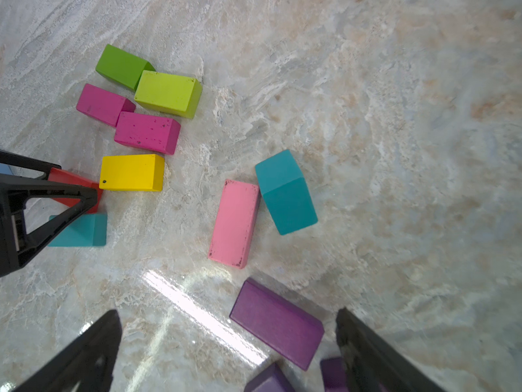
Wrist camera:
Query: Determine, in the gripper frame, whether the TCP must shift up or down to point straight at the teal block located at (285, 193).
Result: Up.
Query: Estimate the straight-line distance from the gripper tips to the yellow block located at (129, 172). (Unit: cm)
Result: Roughly 16.1 centimetres.
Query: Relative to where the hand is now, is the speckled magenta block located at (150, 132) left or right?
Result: Left.
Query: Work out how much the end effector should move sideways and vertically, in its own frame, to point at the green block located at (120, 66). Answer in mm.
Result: Left by 115 millimetres and up by 98 millimetres.
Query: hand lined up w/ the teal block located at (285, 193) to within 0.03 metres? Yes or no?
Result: No.
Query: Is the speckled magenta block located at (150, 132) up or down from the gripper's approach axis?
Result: Up.
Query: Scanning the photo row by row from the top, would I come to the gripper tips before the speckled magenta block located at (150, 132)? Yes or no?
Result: No.
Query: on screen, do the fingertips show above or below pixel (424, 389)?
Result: Above.
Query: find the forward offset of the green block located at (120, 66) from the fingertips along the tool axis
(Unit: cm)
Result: Roughly 19.1 centimetres.
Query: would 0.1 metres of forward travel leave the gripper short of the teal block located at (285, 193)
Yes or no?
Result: No.
